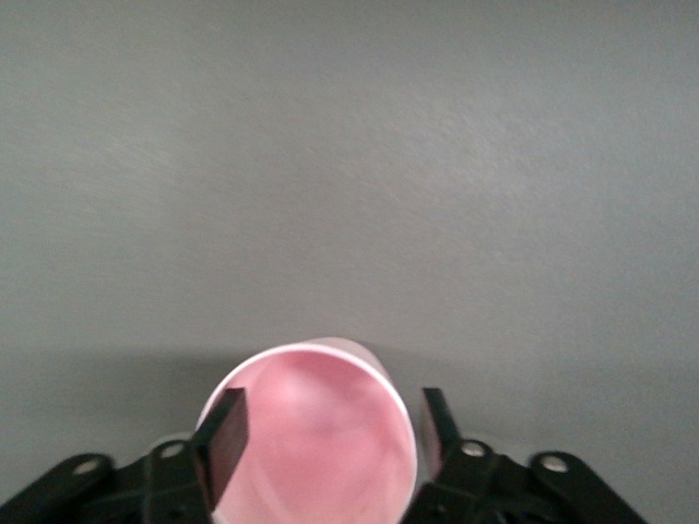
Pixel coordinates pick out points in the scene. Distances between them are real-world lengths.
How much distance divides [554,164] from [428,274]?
0.10m

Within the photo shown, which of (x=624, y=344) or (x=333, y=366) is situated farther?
(x=624, y=344)

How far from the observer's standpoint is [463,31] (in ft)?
0.79

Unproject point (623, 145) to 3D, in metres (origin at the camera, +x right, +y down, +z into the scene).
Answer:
(0.154, -0.067, 0.238)

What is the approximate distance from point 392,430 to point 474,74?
0.20 metres

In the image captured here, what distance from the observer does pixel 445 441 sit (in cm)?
11.9

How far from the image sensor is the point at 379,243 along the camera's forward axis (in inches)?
9.28

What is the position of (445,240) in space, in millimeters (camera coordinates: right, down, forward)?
(52, -13, 236)

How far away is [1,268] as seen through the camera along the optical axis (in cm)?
23.5

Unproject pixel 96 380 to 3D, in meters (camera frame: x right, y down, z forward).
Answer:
(-0.142, 0.065, 0.233)

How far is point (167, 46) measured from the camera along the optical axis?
238 millimetres

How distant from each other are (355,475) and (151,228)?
16.8 cm

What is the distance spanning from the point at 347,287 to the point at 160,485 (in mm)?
148

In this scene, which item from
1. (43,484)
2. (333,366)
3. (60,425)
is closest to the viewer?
(43,484)

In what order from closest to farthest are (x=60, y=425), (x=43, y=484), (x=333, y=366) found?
(x=43, y=484)
(x=333, y=366)
(x=60, y=425)

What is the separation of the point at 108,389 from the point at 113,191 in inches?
4.35

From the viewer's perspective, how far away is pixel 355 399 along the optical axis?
0.20m

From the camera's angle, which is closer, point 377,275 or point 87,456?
point 87,456

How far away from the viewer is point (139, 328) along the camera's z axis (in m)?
0.23

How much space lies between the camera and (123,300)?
0.23m

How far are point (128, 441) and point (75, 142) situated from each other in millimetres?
170

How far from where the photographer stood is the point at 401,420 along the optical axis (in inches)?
7.21

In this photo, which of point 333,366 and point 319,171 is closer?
point 333,366
